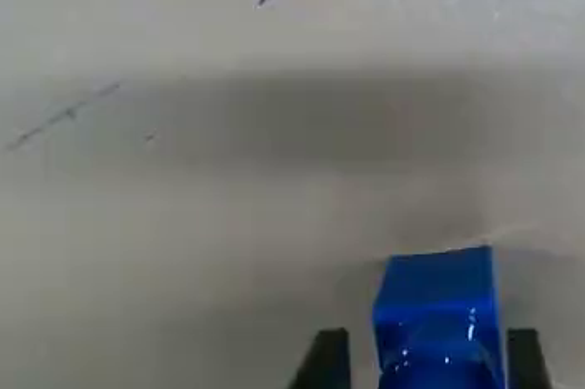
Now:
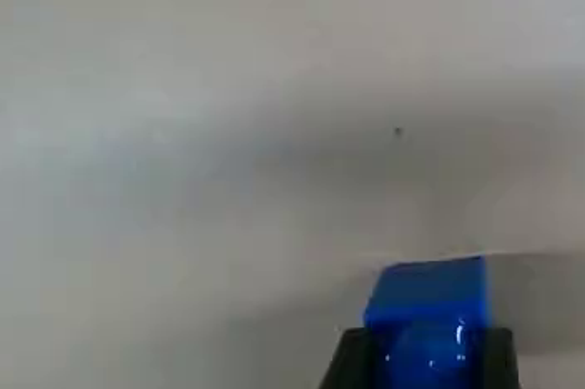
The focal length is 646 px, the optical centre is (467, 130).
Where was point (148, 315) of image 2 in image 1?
out of view
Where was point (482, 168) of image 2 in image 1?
out of view
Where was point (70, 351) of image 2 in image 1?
out of view
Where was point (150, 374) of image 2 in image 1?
out of view
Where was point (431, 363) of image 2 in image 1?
moved
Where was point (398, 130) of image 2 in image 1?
out of view
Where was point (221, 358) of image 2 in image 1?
out of view
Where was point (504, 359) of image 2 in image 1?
on the gripper
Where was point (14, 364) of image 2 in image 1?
out of view
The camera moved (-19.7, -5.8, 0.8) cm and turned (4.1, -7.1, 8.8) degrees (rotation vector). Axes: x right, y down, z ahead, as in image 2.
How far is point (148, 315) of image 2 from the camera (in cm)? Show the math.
Same point in image 1: out of view, so can't triangulate
Depth ≈ 20.8 cm
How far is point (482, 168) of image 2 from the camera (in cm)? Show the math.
Same point in image 1: out of view, so can't triangulate
Depth ≈ 19.3 cm
